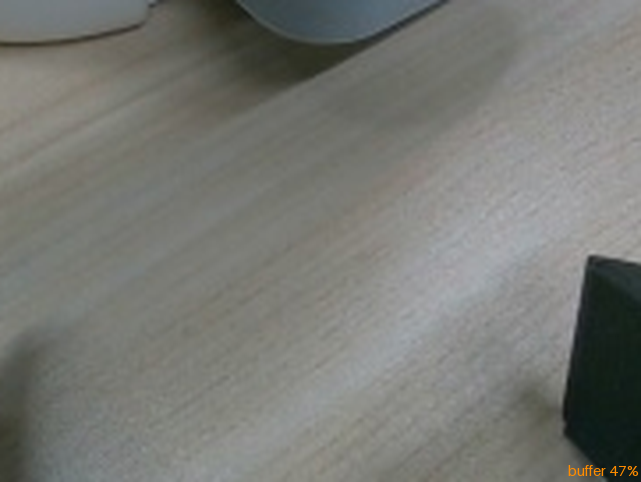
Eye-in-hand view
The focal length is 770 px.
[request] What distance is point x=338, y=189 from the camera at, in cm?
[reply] 12.7 cm
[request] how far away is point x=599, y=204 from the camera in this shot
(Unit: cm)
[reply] 13.2 cm
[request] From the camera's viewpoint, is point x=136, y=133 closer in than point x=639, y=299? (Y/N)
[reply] N
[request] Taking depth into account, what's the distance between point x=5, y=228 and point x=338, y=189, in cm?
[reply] 5.3 cm
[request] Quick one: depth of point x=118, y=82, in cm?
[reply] 13.2 cm
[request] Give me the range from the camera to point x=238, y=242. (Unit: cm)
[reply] 12.0 cm
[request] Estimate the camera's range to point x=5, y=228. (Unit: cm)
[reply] 11.5 cm
